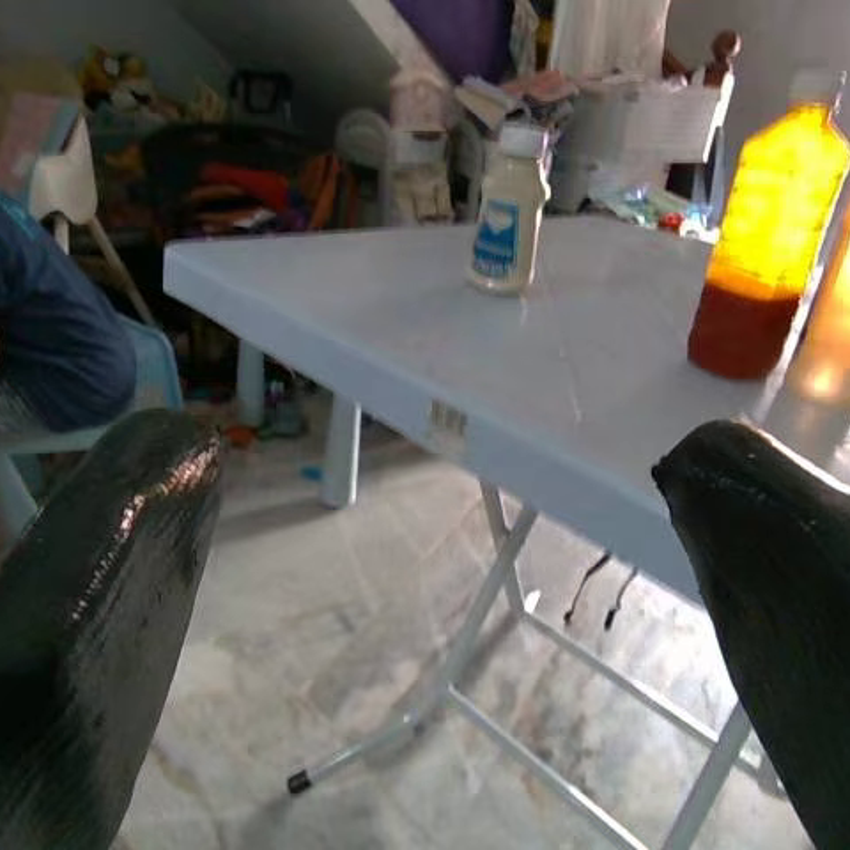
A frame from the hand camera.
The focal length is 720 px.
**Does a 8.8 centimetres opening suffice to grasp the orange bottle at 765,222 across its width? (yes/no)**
yes

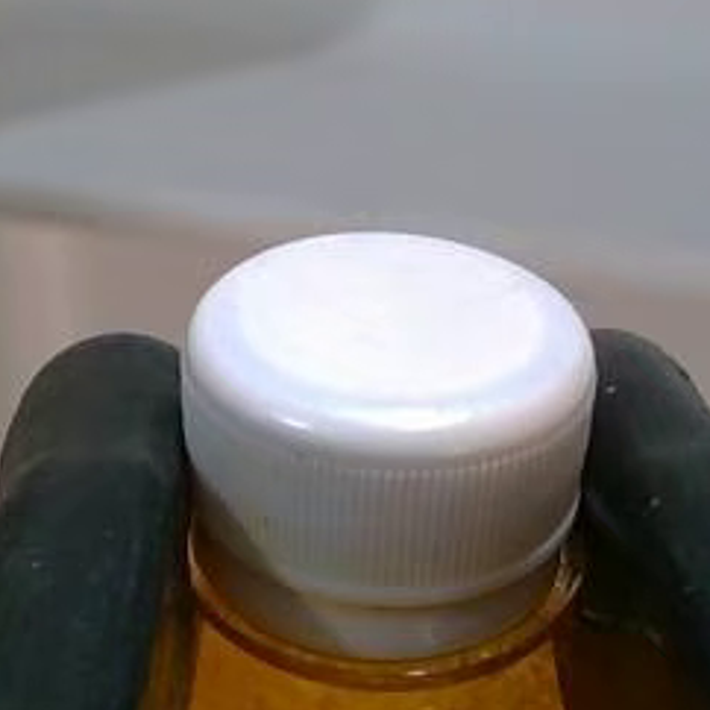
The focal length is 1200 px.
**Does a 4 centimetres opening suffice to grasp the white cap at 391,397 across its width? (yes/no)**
yes

